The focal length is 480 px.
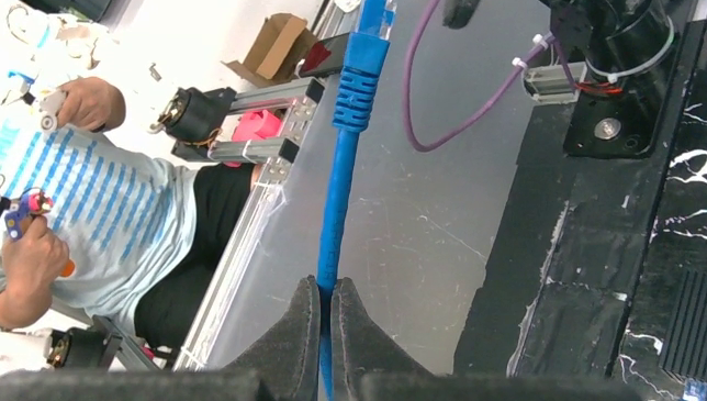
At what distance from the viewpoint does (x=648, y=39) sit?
0.378 metres

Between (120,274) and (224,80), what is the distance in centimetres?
129.0

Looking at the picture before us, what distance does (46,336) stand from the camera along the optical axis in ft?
2.704

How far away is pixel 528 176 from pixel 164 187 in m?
0.801

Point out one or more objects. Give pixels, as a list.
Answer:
- blue cable [341,197]

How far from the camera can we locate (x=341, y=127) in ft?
0.380

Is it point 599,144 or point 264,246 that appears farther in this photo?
point 264,246

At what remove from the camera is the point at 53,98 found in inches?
31.16

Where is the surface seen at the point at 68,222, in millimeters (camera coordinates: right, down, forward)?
(-539, 41, 872)

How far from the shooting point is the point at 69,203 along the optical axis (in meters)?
0.874

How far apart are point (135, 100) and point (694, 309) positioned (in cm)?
89.2

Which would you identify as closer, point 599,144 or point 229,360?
point 599,144

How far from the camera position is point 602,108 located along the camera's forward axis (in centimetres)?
42.1

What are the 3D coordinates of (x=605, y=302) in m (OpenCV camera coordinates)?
(0.188, 0.076, 0.357)

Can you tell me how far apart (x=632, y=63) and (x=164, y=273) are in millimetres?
883

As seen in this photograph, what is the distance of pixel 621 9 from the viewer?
33.1cm

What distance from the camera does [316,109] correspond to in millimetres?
770

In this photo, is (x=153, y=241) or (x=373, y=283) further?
(x=153, y=241)
